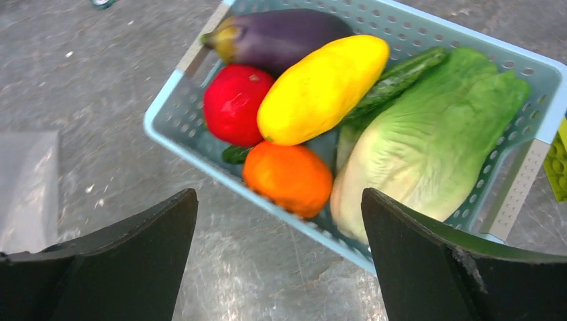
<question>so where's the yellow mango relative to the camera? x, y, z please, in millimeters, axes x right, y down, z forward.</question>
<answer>(30, -55, 208)</answer>
